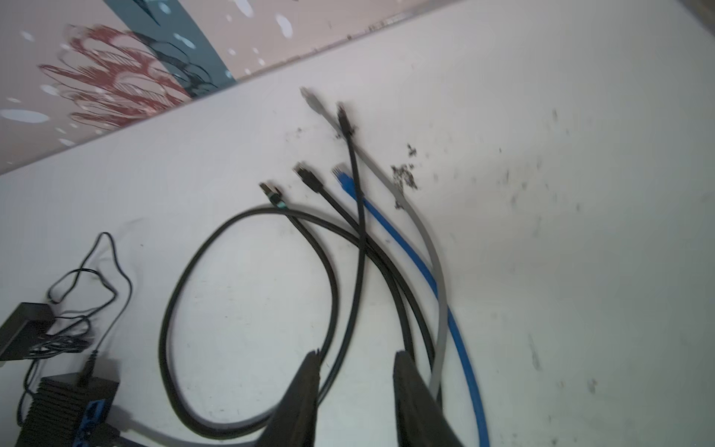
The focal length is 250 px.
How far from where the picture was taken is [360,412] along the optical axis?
0.189 meters

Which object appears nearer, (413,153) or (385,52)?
(413,153)

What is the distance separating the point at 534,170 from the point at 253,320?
0.933 ft

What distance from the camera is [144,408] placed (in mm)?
235

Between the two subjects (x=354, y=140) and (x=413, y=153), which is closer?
(x=413, y=153)

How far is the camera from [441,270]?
0.685 feet

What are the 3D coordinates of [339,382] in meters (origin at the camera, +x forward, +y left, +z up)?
(0.200, 0.013, -0.122)

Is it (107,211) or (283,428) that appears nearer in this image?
(283,428)

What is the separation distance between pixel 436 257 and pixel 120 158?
1.596 feet

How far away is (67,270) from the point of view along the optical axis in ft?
1.087

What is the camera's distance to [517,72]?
0.257 meters

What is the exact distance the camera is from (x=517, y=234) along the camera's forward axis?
204 mm

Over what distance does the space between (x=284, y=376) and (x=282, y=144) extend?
23.3 centimetres

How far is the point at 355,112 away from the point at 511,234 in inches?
8.02

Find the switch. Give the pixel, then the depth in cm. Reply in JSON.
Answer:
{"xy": [66, 410], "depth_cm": 22.5}

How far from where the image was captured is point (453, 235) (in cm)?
21.7

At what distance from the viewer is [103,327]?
0.924 feet

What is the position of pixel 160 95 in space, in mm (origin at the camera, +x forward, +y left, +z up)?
(424, 332, 198)
